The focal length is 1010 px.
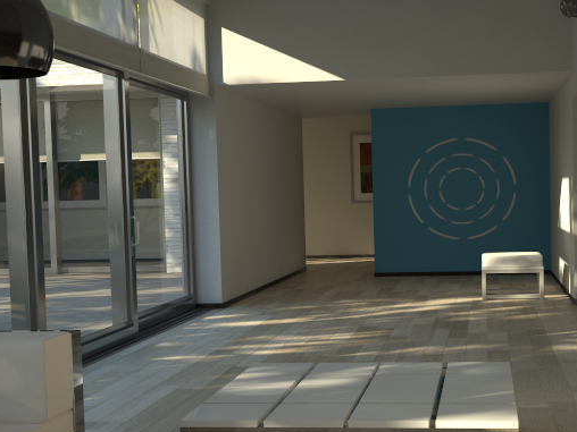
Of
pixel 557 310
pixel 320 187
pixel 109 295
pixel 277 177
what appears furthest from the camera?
pixel 320 187

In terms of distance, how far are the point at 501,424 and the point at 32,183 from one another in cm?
365

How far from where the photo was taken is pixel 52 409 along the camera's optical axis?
11.4 ft

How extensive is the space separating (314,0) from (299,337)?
3.58 m

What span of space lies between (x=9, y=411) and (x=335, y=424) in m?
1.11

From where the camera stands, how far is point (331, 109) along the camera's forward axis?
43.0ft

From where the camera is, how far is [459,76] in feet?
31.5

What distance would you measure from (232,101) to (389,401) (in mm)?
7107

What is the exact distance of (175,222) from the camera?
9613mm

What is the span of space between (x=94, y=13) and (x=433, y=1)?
3672mm

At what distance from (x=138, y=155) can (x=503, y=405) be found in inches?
216

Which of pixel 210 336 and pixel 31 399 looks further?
pixel 210 336

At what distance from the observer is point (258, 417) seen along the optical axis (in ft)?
12.0

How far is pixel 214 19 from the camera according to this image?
994cm

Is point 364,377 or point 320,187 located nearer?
point 364,377

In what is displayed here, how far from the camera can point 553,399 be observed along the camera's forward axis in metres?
5.19

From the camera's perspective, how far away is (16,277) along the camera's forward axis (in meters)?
6.00

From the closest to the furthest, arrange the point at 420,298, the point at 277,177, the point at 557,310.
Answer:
the point at 557,310, the point at 420,298, the point at 277,177

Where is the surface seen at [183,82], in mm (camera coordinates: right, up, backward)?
(-933, 1195, -9141)

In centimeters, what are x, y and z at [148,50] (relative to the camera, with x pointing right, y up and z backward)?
(-112, 133, -822)

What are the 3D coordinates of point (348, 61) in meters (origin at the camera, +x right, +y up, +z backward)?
(0.58, 1.48, -9.70)

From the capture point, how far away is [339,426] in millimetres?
3567

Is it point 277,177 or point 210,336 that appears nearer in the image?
point 210,336
